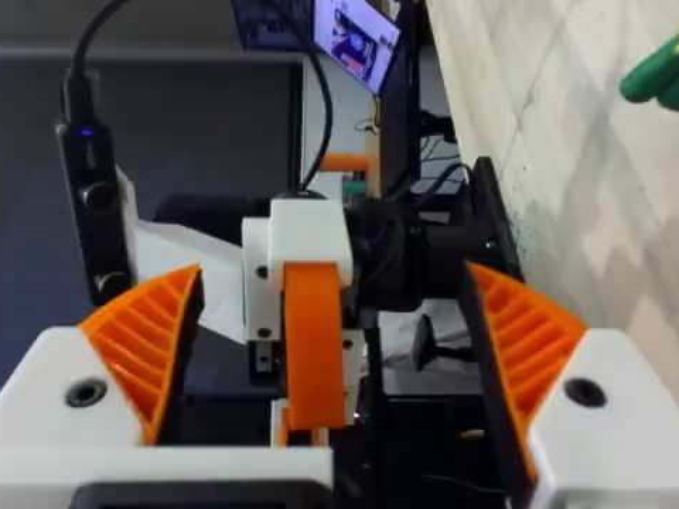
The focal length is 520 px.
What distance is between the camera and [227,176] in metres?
3.031

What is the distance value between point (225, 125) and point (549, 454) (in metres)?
3.332

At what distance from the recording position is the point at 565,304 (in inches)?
13.35

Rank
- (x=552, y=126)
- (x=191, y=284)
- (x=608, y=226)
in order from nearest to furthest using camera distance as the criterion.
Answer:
(x=191, y=284), (x=608, y=226), (x=552, y=126)

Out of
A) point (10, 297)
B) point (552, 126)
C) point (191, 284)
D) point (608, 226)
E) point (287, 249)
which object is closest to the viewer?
point (191, 284)

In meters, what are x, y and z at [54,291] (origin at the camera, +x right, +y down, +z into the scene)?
(-1.423, 0.187, 2.546)

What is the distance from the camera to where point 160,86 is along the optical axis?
3.371m

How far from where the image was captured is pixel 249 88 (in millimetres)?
3410

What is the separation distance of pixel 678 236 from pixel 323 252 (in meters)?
0.160

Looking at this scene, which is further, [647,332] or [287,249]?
[647,332]

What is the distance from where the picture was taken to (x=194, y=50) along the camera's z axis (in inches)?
140.30

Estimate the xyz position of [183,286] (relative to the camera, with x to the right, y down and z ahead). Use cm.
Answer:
(-4.9, 1.0, 16.1)

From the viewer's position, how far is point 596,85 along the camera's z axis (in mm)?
299

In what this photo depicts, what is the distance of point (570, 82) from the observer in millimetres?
329

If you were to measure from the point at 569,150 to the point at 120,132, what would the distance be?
3.272 m

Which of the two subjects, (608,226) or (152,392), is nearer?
(152,392)

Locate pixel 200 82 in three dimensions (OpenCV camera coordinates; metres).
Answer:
(-0.929, -1.147, 3.406)

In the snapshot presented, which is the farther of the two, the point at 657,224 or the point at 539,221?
the point at 539,221

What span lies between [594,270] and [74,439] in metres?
0.285

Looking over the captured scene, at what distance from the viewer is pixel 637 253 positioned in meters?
0.264

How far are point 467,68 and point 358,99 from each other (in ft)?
7.605

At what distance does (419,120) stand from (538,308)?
2.639ft

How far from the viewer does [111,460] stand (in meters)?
0.098
